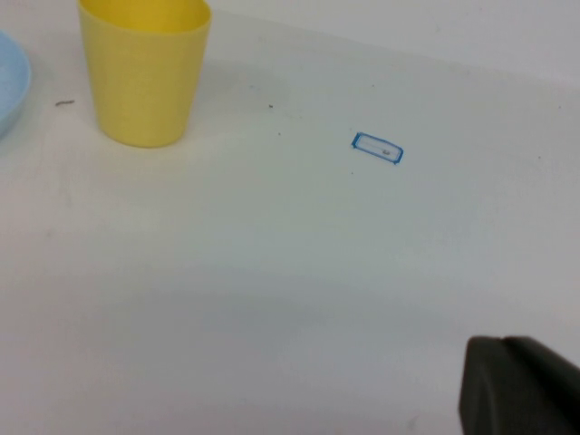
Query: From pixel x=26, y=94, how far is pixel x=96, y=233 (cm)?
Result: 11.5
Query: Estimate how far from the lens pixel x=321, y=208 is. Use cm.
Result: 33.2
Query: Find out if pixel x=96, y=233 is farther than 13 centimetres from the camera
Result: Yes
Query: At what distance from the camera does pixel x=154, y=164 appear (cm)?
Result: 32.6
